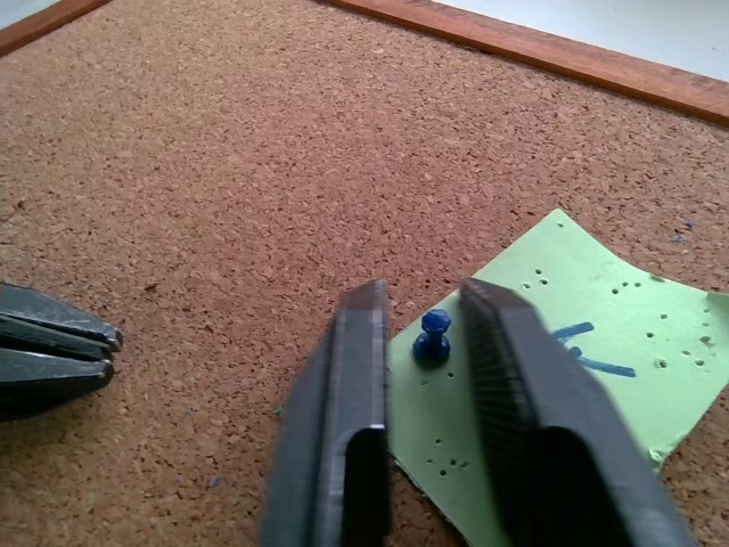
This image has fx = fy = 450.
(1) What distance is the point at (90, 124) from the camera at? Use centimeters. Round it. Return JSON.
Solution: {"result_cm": 16}
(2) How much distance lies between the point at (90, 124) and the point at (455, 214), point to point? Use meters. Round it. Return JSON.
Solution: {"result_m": 0.13}
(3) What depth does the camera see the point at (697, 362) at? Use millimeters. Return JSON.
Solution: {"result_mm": 90}
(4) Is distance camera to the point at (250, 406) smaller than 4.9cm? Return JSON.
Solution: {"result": false}
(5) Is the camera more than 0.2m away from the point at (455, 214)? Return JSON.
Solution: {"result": false}
